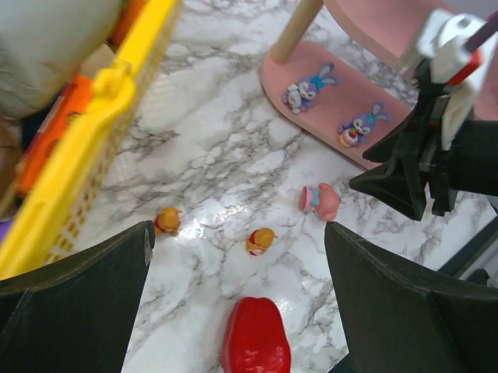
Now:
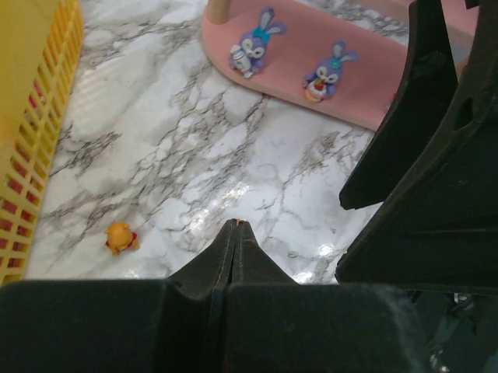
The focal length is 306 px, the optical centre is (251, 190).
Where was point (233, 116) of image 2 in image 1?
[274, 142]
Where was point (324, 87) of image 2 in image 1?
[356, 136]
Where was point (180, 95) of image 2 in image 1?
[234, 114]
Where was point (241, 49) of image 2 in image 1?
[297, 89]
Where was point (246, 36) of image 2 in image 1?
[303, 80]
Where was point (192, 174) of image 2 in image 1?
[233, 182]
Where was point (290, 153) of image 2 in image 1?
[316, 185]
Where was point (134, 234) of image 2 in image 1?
[179, 221]
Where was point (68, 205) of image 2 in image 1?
[125, 183]
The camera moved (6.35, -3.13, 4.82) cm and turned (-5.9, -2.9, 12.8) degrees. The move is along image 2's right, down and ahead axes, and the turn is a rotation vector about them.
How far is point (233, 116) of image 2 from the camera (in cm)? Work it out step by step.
Match in image 1: (274, 142)
Lens distortion: small
Corrected for the turn = (274, 142) rotated by (5.9, 2.9, -12.8) degrees = (275, 103)
Parallax in x = 275 - 233 = 42 px
Pixels from centre = 275 - 251 = 24 px
Depth = (focal length * move right - pixels from centre * move ahead) / parallax = (306 * 6.35 - 24 * 4.82) / 42 = (1943.1 - 115.68) / 42 = 1827.42 / 42 = 43.5 cm
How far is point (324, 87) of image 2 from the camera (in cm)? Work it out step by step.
Match in image 1: (356, 136)
Lens distortion: small
Corrected for the turn = (356, 136) rotated by (5.9, 2.9, -12.8) degrees = (358, 77)
Parallax in x = 358 - 324 = 34 px
Pixels from centre = 358 - 251 = 107 px
Depth = (focal length * move right - pixels from centre * move ahead) / parallax = (306 * 6.35 - 107 * 4.82) / 34 = (1943.1 - 515.74) / 34 = 1427.36 / 34 = 42.0 cm
